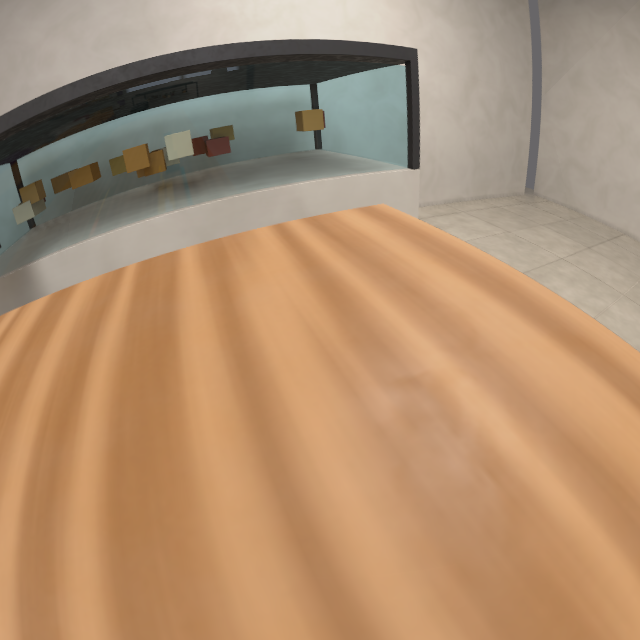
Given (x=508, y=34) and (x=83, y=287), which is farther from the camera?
(x=508, y=34)

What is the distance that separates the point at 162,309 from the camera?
18.4cm

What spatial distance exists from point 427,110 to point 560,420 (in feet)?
10.946

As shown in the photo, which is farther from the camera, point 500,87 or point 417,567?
point 500,87

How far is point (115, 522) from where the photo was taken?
0.259ft

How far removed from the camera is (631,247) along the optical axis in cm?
229.4

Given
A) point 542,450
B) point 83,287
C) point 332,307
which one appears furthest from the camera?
point 83,287

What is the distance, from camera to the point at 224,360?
0.143m

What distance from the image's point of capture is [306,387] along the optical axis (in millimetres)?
127

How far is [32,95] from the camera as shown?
1.270 m

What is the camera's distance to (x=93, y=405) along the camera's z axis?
4.80 inches

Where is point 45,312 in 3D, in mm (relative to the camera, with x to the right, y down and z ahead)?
(-223, -6, 201)

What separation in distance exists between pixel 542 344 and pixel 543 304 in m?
0.040

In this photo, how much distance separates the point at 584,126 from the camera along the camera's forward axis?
8.387 ft

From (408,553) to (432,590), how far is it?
1.3 centimetres

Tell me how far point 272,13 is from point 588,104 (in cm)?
364.3

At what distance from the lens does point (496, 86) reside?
264.1cm

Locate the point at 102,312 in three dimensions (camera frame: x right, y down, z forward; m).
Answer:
(-0.148, -0.005, 0.189)

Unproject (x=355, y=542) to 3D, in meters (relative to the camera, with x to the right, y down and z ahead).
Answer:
(0.010, 0.062, 0.076)

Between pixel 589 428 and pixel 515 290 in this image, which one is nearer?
pixel 589 428

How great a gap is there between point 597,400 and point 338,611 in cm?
12.6

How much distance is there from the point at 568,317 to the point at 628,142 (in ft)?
14.260

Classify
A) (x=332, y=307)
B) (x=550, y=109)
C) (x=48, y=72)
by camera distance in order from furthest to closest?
(x=550, y=109)
(x=48, y=72)
(x=332, y=307)
